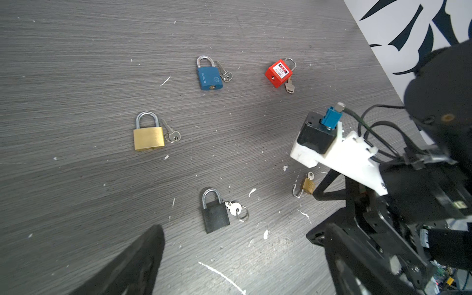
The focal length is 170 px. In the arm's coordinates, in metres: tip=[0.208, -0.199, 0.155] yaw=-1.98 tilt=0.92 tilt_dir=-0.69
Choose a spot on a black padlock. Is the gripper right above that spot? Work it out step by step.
Black padlock: at (215, 217)
Going straight down, the gripper lands at: (203, 225)
Offset right in the image ≈ 0.014 m
Offset up in the image ≈ 0.010 m
Image right, in the arm's axes = (cos(yaw), sin(yaw)) = (cos(-1.98), sin(-1.98)) = (-0.398, -0.917)
Image up, in the arm's axes = (-sin(yaw), cos(yaw)) = (0.917, -0.398)
Move = offset right × image right + offset up × image up = 0.014 × (-0.398, -0.917) + 0.010 × (0.917, -0.398) = (0.004, -0.017) m
New position = tip + move = (0.208, -0.199) + (0.004, -0.017) = (0.212, -0.216) m
Distance to move = √(0.004² + (-0.017)²) = 0.017 m
Lined up (within 0.02 m)? 0.017 < 0.02, so yes
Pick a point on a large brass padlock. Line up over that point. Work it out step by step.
Large brass padlock: at (149, 135)
Going straight down, the gripper lands at: (203, 225)
Offset right in the image ≈ -0.083 m
Offset up in the image ≈ 0.105 m
Image right, in the arm's axes = (cos(yaw), sin(yaw)) = (cos(-1.98), sin(-1.98)) = (-0.398, -0.917)
Image up, in the arm's axes = (-sin(yaw), cos(yaw)) = (0.917, -0.398)
Move = offset right × image right + offset up × image up = -0.083 × (-0.398, -0.917) + 0.105 × (0.917, -0.398) = (0.129, 0.034) m
New position = tip + move = (0.208, -0.199) + (0.129, 0.034) = (0.337, -0.165) m
Distance to move = √(0.129² + 0.034²) = 0.133 m
Already lined up (within 0.02 m)? 0.133 ≥ 0.02, so no
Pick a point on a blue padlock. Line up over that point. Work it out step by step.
Blue padlock: at (209, 76)
Going straight down, the gripper lands at: (203, 225)
Offset right in the image ≈ -0.012 m, after correcting for the viewing angle (in raw pixels, the point is right of the landing spot)
Offset up in the image ≈ 0.215 m
Image right, in the arm's axes = (cos(yaw), sin(yaw)) = (cos(-1.98), sin(-1.98)) = (-0.398, -0.917)
Image up, in the arm's axes = (-sin(yaw), cos(yaw)) = (0.917, -0.398)
Move = offset right × image right + offset up × image up = -0.012 × (-0.398, -0.917) + 0.215 × (0.917, -0.398) = (0.202, -0.075) m
New position = tip + move = (0.208, -0.199) + (0.202, -0.075) = (0.410, -0.274) m
Distance to move = √(0.202² + (-0.075)²) = 0.215 m
Already lined up (within 0.02 m)? 0.215 ≥ 0.02, so no
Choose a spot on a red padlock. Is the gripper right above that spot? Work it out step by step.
Red padlock: at (278, 72)
Going straight down, the gripper lands at: (203, 225)
Offset right in the image ≈ 0.124 m
Offset up in the image ≈ 0.261 m
Image right, in the arm's axes = (cos(yaw), sin(yaw)) = (cos(-1.98), sin(-1.98)) = (-0.398, -0.917)
Image up, in the arm's axes = (-sin(yaw), cos(yaw)) = (0.917, -0.398)
Move = offset right × image right + offset up × image up = 0.124 × (-0.398, -0.917) + 0.261 × (0.917, -0.398) = (0.190, -0.218) m
New position = tip + move = (0.208, -0.199) + (0.190, -0.218) = (0.398, -0.417) m
Distance to move = √(0.190² + (-0.218)²) = 0.289 m
Lined up (within 0.02 m)? 0.289 ≥ 0.02, so no
